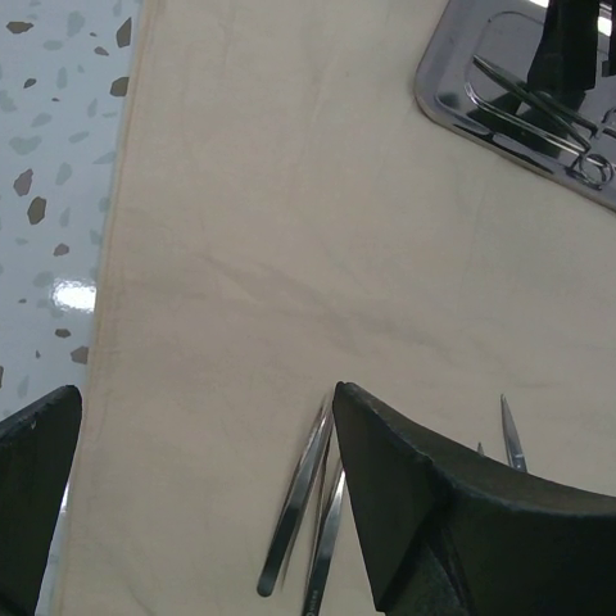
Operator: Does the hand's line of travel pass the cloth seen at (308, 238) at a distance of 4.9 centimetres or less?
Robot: No
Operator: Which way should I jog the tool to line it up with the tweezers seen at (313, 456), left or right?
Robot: Right
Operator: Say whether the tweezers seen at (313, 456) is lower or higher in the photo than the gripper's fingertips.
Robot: Lower
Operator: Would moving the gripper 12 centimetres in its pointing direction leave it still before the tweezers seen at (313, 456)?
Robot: No
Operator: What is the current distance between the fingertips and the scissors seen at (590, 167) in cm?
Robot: 38.5 centimetres
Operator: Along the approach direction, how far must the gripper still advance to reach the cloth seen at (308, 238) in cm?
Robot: 19.3 centimetres
